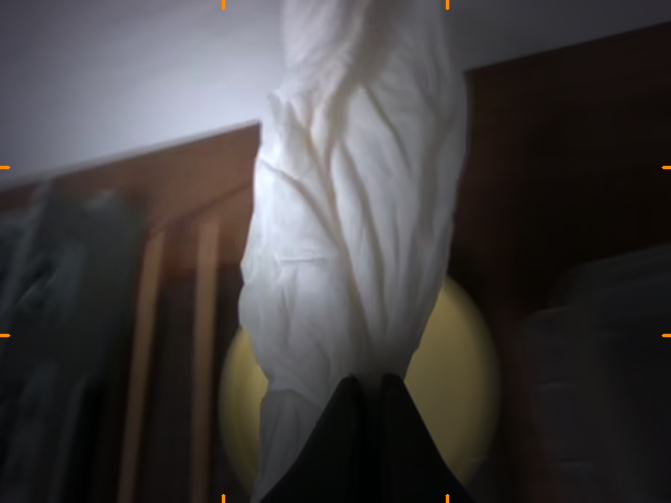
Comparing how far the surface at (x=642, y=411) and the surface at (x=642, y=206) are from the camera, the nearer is the surface at (x=642, y=411).
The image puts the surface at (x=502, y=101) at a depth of 36.8 cm.
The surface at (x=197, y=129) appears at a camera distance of 47.0 cm.
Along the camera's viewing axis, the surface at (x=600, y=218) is 30.5 cm out.
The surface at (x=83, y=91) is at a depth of 42.8 cm.
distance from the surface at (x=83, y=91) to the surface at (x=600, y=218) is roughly 45.1 cm
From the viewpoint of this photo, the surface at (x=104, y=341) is 37.1 cm away.
